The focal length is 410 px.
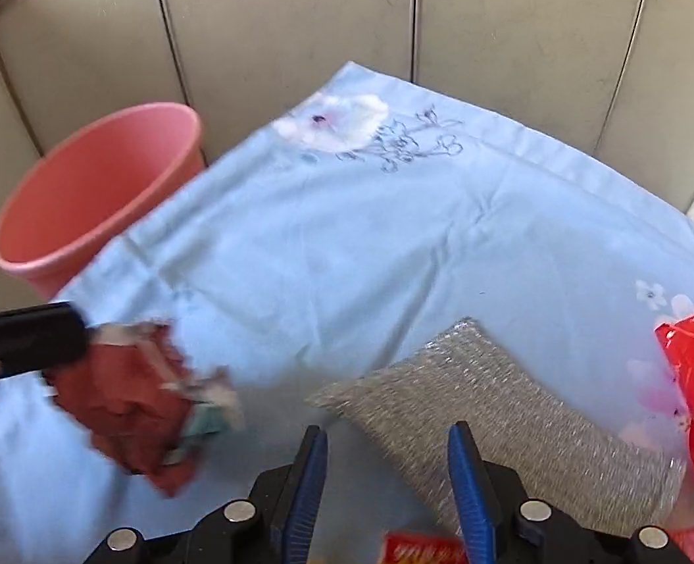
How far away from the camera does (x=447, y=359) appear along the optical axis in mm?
176

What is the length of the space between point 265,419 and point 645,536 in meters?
0.15

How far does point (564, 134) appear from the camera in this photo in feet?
2.27

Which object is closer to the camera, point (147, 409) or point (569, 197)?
point (147, 409)

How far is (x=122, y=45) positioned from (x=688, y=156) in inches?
47.19

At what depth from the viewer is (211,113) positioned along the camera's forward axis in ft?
2.21

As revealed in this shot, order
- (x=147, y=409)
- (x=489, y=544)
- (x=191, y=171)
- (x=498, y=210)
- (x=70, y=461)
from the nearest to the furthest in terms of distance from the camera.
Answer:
(x=489, y=544) < (x=147, y=409) < (x=70, y=461) < (x=498, y=210) < (x=191, y=171)

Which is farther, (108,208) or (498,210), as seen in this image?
(108,208)

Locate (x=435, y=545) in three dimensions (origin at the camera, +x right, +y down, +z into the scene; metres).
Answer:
(0.028, 0.086, 0.111)

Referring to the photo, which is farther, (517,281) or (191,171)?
(191,171)

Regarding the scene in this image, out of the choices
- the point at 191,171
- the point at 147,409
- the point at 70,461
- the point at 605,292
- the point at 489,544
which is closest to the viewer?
the point at 489,544

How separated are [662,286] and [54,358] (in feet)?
0.98

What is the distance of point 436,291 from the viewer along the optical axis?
20.1 centimetres

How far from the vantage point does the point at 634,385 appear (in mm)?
158

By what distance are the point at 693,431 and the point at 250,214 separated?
10.98 inches

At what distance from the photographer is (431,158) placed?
0.869 feet

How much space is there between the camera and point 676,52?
0.49 m

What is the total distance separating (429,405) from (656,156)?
917mm

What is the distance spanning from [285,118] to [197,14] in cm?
42.1

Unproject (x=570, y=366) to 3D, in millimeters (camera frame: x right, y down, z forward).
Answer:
(107, 39, 169)

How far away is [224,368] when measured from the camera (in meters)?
0.18

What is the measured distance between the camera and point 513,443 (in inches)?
5.70

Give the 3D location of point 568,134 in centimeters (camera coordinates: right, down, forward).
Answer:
(43.4, -31.2, 68.9)
